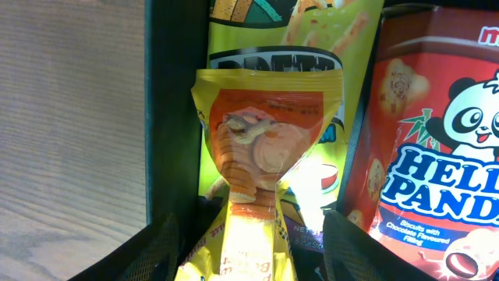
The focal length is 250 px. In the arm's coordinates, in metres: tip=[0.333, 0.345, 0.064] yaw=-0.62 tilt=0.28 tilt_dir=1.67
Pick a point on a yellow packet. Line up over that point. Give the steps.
Yellow packet: at (267, 110)
Spot straight below the gripper: (247, 231)
Offset right in the image ≈ 0.004 m
Offset up in the image ≈ 0.044 m
Image right, in the arm's axes = (cos(yaw), sin(yaw)) = (cos(-0.62), sin(-0.62)) = (0.814, -0.581)
Image up, in the arm's axes = (-sin(yaw), cos(yaw)) = (0.581, 0.814)
Move = offset right · image right + offset up · image up = 0.004 · (0.814, -0.581) + 0.044 · (0.581, 0.814) = (0.029, 0.033) m
Goal = tip + move = (0.333, 0.345) + (0.029, 0.033) = (0.362, 0.378) m
Length of the move = √(0.029² + 0.033²) = 0.044 m
Already lined up (within 0.02 m)? 0.044 ≥ 0.02, so no
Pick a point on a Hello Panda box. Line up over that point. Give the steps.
Hello Panda box: at (422, 196)
Spot straight below the gripper: (247, 231)
Offset right in the image ≈ 0.068 m
Offset up in the image ≈ 0.010 m
Image right, in the arm's axes = (cos(yaw), sin(yaw)) = (cos(-0.62), sin(-0.62)) = (0.814, -0.581)
Image up, in the arm's axes = (-sin(yaw), cos(yaw)) = (0.581, 0.814)
Move = offset right · image right + offset up · image up = 0.068 · (0.814, -0.581) + 0.010 · (0.581, 0.814) = (0.061, -0.031) m
Goal = tip + move = (0.333, 0.345) + (0.061, -0.031) = (0.394, 0.314) m
Length of the move = √(0.061² + (-0.031)²) = 0.068 m
Already lined up (within 0.02 m)? 0.068 ≥ 0.02, so no
